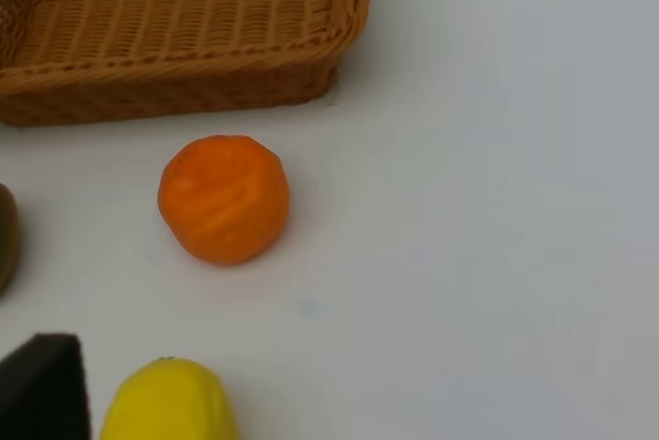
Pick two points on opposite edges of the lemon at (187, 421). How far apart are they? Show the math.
Real span ≈ 5.5 cm
Endpoints: (104, 421), (235, 421)
Span in the image = 235 − 104 = 131 px
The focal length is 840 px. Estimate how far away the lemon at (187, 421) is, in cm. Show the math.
Depth = focal length × real span ÷ span in the image = 840 × 5.5 ÷ 131 = 35.3 cm
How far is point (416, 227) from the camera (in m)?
0.480
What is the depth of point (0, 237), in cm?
47.8
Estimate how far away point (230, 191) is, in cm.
44.4
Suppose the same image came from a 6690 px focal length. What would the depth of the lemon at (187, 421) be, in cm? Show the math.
Depth = focal length × real span ÷ span in the image = 6690 × 5.5 ÷ 131 = 280.9 cm
